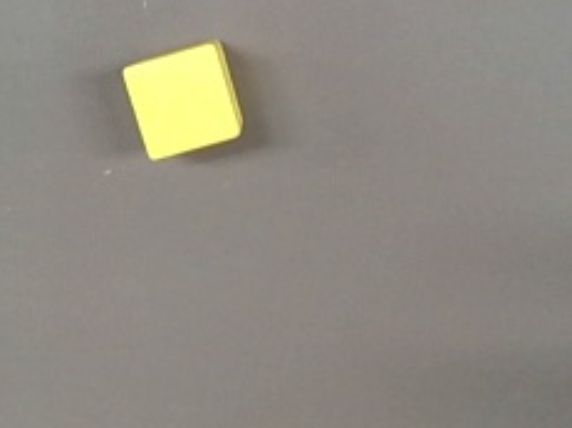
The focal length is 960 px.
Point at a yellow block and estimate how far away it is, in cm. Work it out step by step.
Location: (182, 95)
Endpoints: (137, 115), (234, 86)
Apparent size = √((234 - 137)² + (115 - 86)²) = 101 px
Physical size ≈ 5.2 cm
Depth = focal length · physical size / apparent size = 960 · 5.2 / 101 = 49.4 cm
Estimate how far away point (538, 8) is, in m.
0.520
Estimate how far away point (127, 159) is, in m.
0.546
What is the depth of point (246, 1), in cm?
52.3
